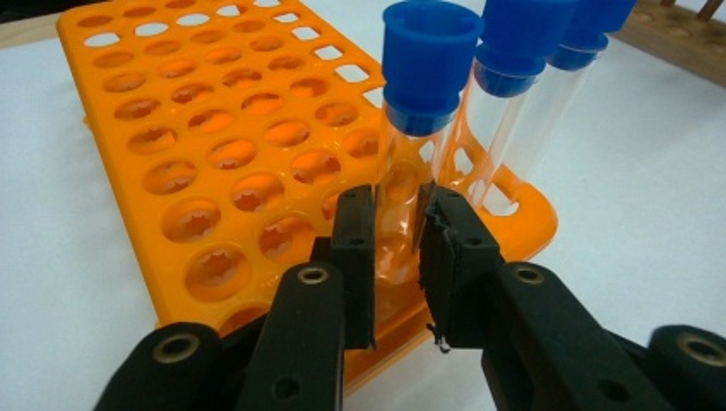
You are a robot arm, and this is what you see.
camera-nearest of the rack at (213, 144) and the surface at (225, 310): the surface at (225, 310)
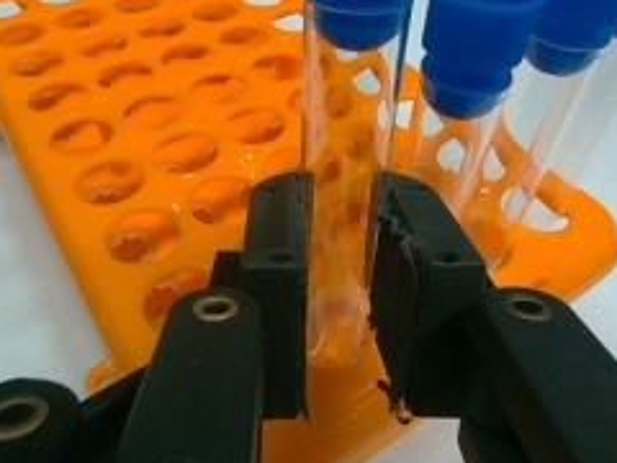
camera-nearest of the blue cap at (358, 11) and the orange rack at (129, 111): the blue cap
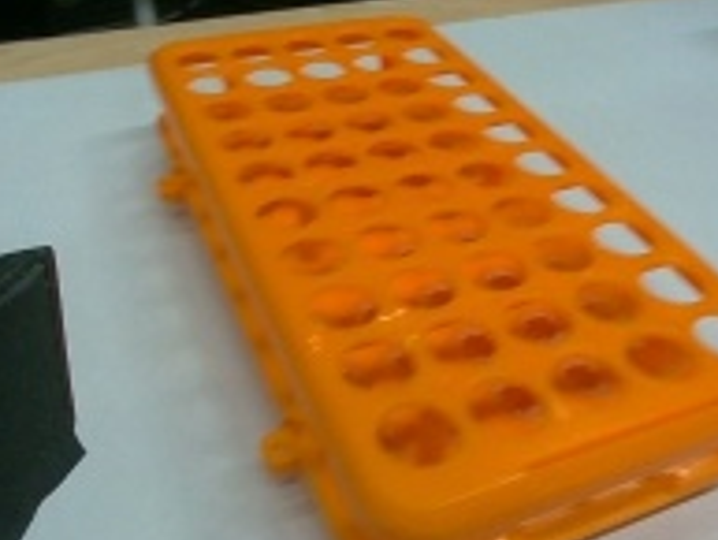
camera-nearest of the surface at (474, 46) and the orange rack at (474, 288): the orange rack at (474, 288)
